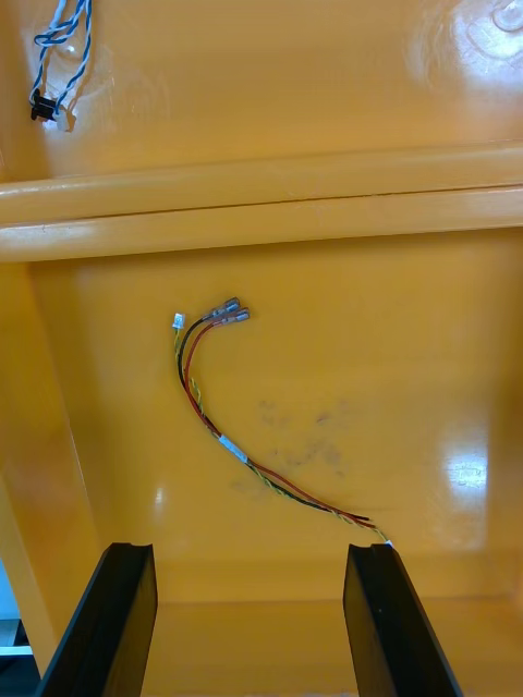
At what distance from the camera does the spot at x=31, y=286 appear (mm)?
242 millimetres
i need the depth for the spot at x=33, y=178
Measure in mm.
223 millimetres
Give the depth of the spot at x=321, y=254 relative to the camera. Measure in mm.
233 millimetres
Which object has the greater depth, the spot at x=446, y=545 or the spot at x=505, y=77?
The spot at x=446, y=545
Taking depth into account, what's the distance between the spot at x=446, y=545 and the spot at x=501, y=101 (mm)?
274 millimetres
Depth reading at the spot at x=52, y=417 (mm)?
261 millimetres
